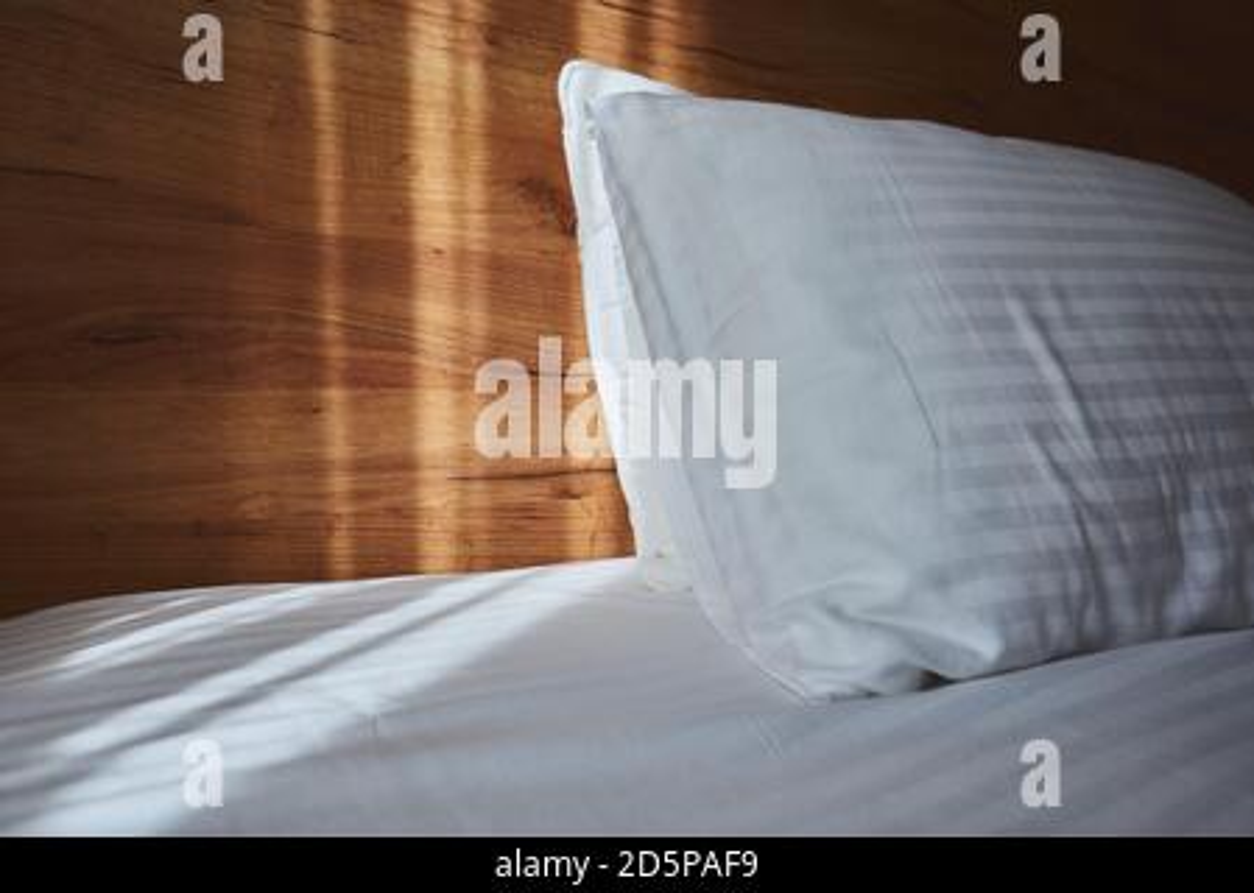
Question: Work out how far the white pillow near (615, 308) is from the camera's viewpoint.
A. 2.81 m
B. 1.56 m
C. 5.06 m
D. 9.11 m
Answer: B.

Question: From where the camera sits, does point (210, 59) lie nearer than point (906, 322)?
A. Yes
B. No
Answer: B.

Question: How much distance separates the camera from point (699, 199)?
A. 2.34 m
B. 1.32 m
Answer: B.

